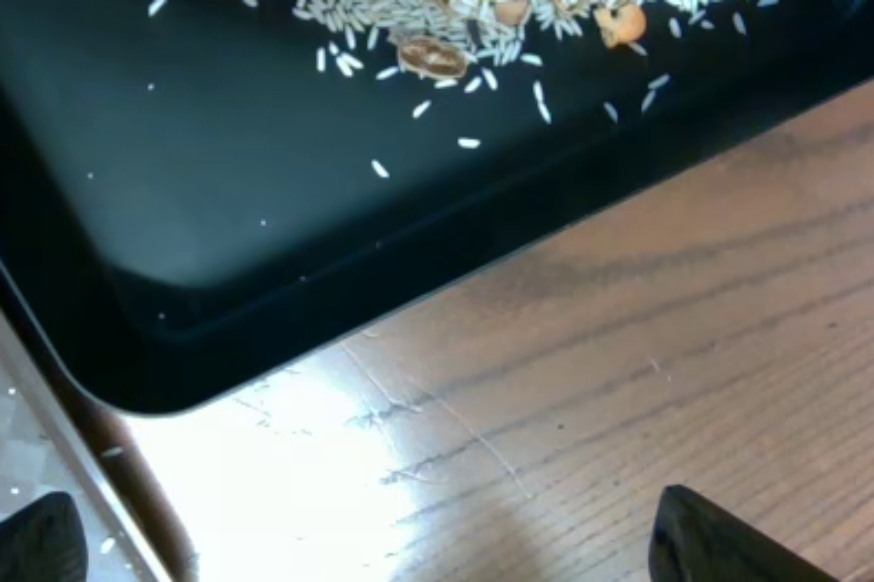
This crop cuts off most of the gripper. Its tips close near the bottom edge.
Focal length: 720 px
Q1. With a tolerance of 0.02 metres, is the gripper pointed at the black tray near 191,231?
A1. no

